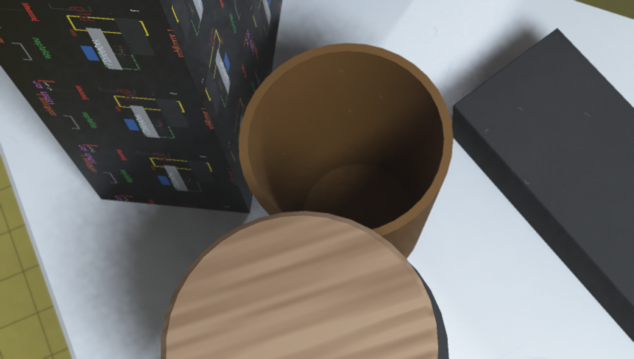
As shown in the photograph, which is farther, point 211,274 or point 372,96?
point 372,96

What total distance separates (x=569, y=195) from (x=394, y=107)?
7.1cm

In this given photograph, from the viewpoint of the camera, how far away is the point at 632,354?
45.7 centimetres

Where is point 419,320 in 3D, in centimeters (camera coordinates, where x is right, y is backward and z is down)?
(2.8, -33.8, 3.8)

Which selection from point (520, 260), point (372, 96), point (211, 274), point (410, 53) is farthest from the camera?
point (410, 53)

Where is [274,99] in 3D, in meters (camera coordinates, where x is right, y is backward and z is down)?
(-0.014, -0.422, -0.027)

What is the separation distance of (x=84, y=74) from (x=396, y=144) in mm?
133

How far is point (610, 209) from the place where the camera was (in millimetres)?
444

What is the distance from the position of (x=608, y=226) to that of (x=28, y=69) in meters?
0.21

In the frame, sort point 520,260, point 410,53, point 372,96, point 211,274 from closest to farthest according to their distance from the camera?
1. point 211,274
2. point 372,96
3. point 520,260
4. point 410,53

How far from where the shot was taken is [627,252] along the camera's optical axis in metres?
0.44

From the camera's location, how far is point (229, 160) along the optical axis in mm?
437

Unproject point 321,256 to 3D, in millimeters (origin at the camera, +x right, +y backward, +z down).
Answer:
(1, -347, 21)

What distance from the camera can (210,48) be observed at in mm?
390

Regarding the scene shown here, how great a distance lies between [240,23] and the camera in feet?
1.42

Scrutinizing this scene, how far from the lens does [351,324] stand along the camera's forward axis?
13.36 inches

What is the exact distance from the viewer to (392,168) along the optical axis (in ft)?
1.58

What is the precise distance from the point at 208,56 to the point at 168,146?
0.05 meters

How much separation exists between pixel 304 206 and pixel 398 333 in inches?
5.98

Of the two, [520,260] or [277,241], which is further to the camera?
[520,260]

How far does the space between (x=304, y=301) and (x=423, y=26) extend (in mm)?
199

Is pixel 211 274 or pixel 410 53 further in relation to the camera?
pixel 410 53

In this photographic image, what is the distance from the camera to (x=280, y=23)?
1.694 feet
